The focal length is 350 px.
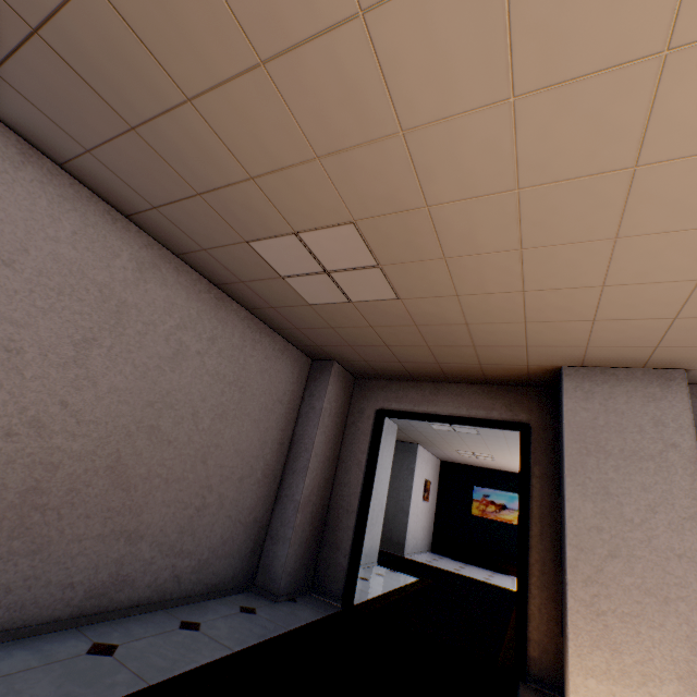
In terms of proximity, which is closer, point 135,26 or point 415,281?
point 135,26

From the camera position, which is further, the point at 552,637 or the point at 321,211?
the point at 552,637

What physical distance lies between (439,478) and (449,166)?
40.9 feet

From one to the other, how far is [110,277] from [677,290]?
414 cm

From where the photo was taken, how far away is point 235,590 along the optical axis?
156 inches

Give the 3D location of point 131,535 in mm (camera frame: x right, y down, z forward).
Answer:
(-1835, 1577, 2943)

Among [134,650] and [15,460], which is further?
[134,650]

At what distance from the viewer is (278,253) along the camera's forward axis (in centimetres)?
290

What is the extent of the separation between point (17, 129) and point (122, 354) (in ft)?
5.29

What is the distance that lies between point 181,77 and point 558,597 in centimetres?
516

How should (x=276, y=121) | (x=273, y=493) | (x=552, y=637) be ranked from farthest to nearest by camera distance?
(x=273, y=493) → (x=552, y=637) → (x=276, y=121)

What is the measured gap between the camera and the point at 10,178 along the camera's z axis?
2258 millimetres

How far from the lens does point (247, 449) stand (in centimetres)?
412

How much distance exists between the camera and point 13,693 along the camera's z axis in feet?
6.03

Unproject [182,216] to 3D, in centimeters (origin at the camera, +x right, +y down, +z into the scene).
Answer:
(-129, -103, 271)

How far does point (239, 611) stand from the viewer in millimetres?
3500

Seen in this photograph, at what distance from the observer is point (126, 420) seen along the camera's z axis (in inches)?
114

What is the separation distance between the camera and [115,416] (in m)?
2.83

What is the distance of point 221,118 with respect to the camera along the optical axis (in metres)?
1.87

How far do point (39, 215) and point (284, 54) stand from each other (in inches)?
81.4

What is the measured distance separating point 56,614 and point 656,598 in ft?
14.8

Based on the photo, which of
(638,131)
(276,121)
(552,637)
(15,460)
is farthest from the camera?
(552,637)

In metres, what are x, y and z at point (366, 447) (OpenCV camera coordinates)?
(0.26, 1.44, 5.08)
